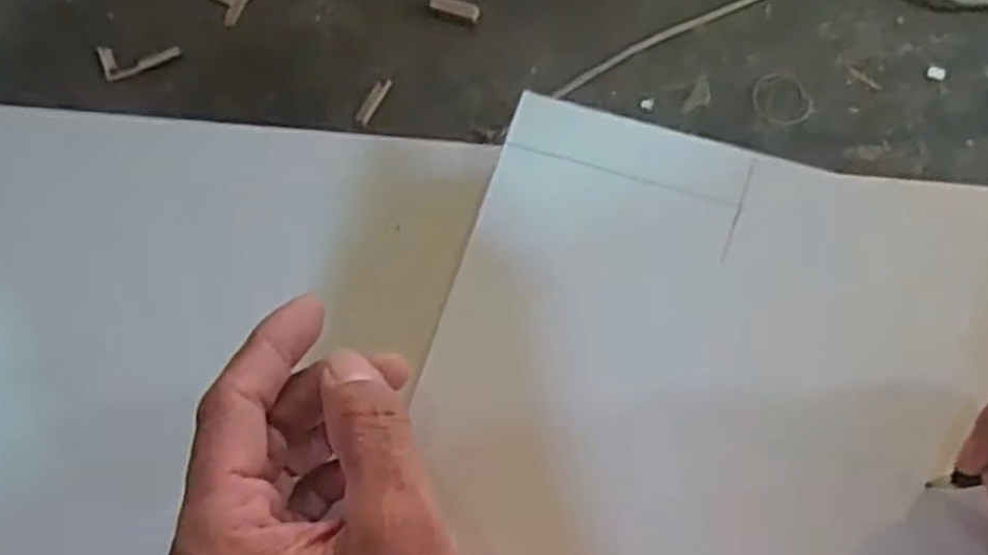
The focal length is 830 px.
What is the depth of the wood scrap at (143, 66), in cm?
125.2
